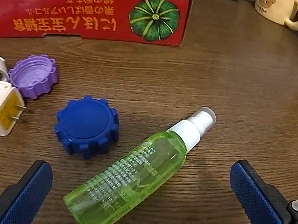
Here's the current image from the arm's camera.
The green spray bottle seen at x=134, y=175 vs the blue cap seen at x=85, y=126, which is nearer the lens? It's the green spray bottle.
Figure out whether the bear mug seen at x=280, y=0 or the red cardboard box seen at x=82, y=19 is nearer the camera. The red cardboard box sits closer.
